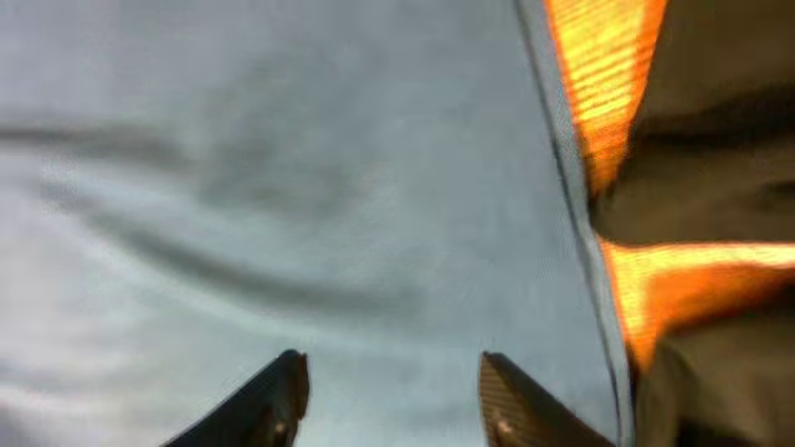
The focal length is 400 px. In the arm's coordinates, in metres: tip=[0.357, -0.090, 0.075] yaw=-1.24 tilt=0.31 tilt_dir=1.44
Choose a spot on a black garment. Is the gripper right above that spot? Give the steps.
Black garment: pixel (702, 190)
Spot straight below the gripper: (448, 251)
Gap right in the picture ≈ 0.081 m
Gap up in the picture ≈ 0.036 m
Picture right, in the arm's axes = (cos(yaw), sin(yaw)) = (cos(-1.24), sin(-1.24)) = (0.325, -0.946)
Picture up, in the arm's axes = (-sin(yaw), cos(yaw)) = (0.946, 0.325)
Move = gap right · picture right + gap up · picture up = 0.081 · (0.325, -0.946) + 0.036 · (0.946, 0.325) = (0.060, -0.065) m
Goal = tip + move = (0.357, -0.090) + (0.060, -0.065) = (0.417, -0.155) m
Distance to move = √(0.060² + (-0.065)²) = 0.088 m
Lined up (within 0.02 m)? 0.088 ≥ 0.02, so no
